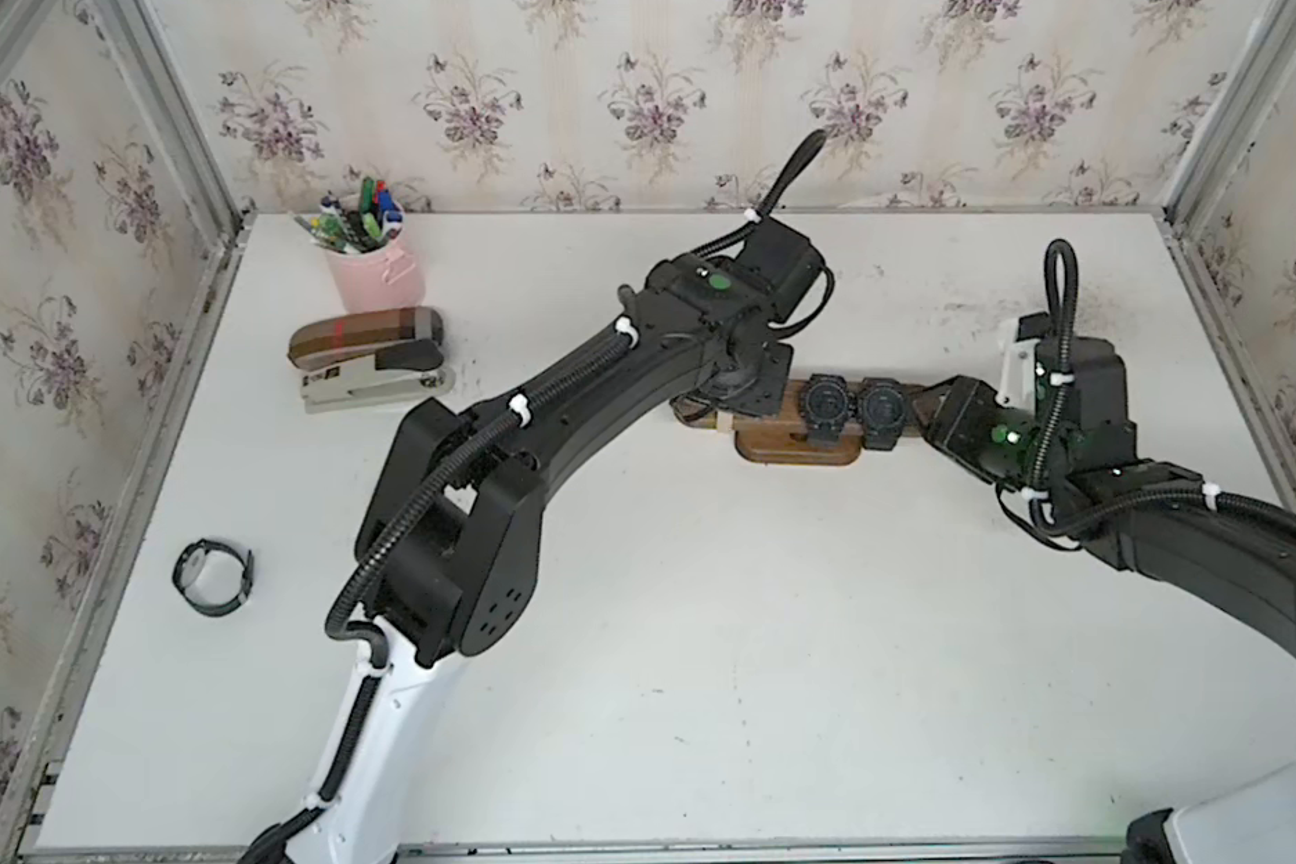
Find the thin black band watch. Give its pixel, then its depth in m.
(188, 561), 0.900 m
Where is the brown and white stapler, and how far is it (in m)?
(376, 357), 1.020 m
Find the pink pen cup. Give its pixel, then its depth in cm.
(385, 278), 104.7 cm
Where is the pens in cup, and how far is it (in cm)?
(364, 226), 103.4 cm
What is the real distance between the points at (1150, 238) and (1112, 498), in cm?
65.6
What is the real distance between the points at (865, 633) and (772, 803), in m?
0.172
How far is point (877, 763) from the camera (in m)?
0.822
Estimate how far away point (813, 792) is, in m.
0.811
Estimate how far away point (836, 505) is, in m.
0.975
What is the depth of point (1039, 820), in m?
0.800
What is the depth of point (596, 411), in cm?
59.8
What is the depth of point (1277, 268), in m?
1.100
